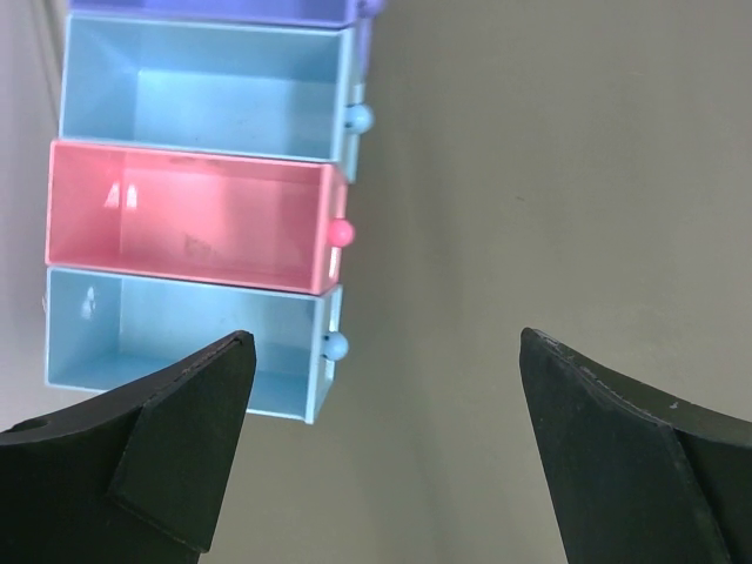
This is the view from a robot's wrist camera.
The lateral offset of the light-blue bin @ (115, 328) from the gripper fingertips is 199 millimetres to the left.
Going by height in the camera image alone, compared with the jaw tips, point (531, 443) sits lower.
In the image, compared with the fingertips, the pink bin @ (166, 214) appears higher.
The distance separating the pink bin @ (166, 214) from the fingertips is 256 millimetres.
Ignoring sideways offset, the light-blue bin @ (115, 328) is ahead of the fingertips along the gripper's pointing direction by 108 millimetres.
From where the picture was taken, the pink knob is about 289 millimetres away.
